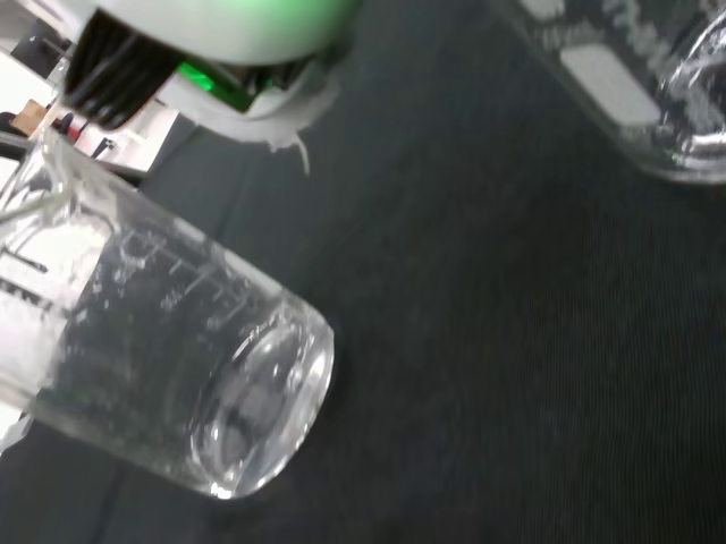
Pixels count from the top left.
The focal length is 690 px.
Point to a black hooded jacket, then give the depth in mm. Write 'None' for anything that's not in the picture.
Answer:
None
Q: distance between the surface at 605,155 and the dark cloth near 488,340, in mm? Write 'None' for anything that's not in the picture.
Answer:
54
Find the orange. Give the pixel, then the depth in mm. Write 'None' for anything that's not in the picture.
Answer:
None
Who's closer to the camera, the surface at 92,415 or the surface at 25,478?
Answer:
surface at 92,415
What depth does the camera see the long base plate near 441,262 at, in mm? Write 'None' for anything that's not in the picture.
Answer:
None
